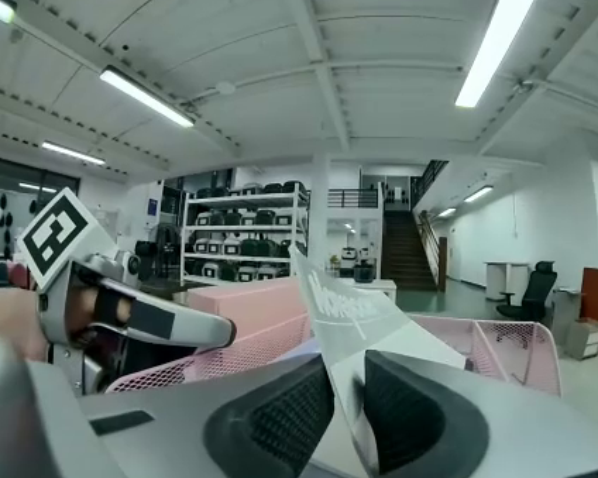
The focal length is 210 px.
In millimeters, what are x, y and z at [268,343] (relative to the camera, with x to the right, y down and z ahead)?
(-39, 122, 241)

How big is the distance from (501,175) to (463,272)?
270.2cm

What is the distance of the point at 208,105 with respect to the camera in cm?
249.2

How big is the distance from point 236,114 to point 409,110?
2.235 m

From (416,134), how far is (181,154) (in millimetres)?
4214

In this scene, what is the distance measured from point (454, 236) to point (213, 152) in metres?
6.081

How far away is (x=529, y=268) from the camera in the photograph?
2115mm

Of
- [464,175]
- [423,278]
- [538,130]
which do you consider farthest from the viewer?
[423,278]

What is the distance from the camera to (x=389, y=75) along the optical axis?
1.669 metres

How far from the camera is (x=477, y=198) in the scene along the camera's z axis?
368.1 cm

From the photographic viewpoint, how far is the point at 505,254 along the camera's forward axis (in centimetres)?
279.2

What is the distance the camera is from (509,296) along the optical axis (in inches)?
75.03

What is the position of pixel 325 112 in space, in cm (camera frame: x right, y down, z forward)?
(26.9, -161.1, 248.6)

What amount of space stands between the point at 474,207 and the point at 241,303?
5.709m

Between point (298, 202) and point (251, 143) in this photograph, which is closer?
point (298, 202)

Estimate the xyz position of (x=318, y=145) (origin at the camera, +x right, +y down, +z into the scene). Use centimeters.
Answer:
(25.3, -144.5, 317.9)

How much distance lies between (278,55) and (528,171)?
4038mm

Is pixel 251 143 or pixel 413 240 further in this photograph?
pixel 413 240

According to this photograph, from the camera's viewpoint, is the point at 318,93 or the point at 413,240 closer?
the point at 318,93

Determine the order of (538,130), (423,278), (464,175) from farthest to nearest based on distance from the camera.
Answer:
(423,278) > (464,175) > (538,130)

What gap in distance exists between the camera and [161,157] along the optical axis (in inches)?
160.63

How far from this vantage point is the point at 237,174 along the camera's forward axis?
6.004 metres

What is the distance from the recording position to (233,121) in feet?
9.461
